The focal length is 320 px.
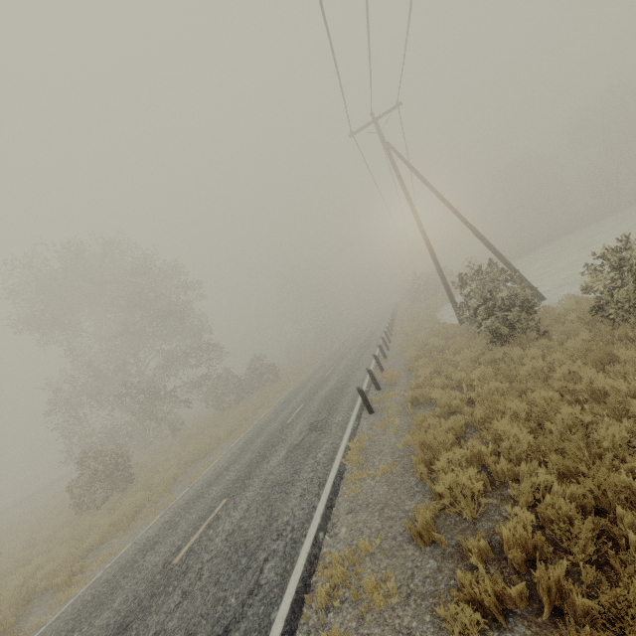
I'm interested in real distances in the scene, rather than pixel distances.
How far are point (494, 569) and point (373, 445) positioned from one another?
490 cm

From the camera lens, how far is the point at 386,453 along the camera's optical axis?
8.02 meters

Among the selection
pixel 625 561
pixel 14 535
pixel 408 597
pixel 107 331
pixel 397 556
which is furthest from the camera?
pixel 107 331

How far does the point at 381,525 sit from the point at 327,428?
222 inches

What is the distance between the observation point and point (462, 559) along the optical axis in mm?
4277

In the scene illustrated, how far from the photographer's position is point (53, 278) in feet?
76.4

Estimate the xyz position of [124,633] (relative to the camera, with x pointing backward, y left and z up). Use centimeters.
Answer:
(-570, 346, -565)

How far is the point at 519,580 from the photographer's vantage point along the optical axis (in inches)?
144

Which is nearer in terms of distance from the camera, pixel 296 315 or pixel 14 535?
pixel 14 535

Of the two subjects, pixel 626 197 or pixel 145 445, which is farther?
pixel 626 197

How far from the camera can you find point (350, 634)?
13.2 feet

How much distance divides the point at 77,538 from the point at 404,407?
15434mm

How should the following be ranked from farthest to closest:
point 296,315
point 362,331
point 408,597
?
point 296,315 > point 362,331 > point 408,597

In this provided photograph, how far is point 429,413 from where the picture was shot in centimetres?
880

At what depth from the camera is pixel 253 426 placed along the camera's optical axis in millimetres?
17484

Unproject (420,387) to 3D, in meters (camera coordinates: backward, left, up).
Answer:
(-11.05, -3.58, -2.40)

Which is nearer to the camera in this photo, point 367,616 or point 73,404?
point 367,616

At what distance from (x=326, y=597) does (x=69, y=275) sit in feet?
85.7

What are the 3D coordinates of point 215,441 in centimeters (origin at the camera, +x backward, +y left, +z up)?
(-1878, 607, -731)

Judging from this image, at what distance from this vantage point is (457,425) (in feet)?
23.5

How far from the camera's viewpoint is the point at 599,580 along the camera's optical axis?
346cm
